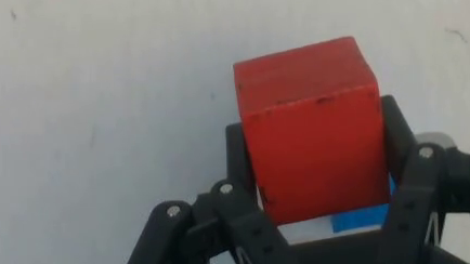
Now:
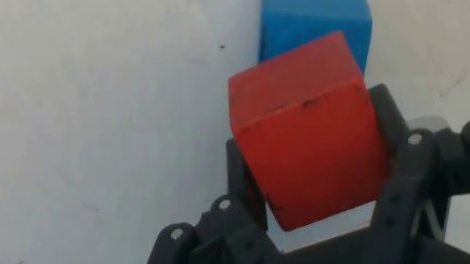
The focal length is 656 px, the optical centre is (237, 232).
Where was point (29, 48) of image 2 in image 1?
[146, 163]
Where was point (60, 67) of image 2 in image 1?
[168, 180]
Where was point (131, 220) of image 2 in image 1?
out of view
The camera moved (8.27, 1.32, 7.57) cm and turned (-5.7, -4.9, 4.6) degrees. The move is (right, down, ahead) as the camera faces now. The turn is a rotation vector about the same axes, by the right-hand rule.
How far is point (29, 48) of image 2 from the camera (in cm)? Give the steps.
In image 1: (146, 163)
Lens distortion: small
Without the rotation = (146, 163) rotated by (5.7, 4.9, -4.6) degrees = (194, 102)
Shift in x = 194 - 29 = 165 px
Pixels from centre = 194 - 237 = -43 px
Depth = (focal length × move right - pixels from centre × move ahead) / shift = (656 × 8.27 - (-43) × 7.57) / 165 = (5425.12 - (-325.51)) / 165 = 5750.63 / 165 = 34.9 cm
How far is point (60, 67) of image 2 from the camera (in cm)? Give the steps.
In image 1: (168, 180)
Lens distortion: small
Without the rotation = (168, 180) rotated by (5.7, 4.9, -4.6) degrees = (217, 118)
Shift in x = 217 - 60 = 157 px
Pixels from centre = 217 - 237 = -20 px
Depth = (focal length × move right - pixels from centre × move ahead) / shift = (656 × 8.27 - (-20) × 7.57) / 157 = (5425.12 - (-151.4)) / 157 = 5576.52 / 157 = 35.5 cm
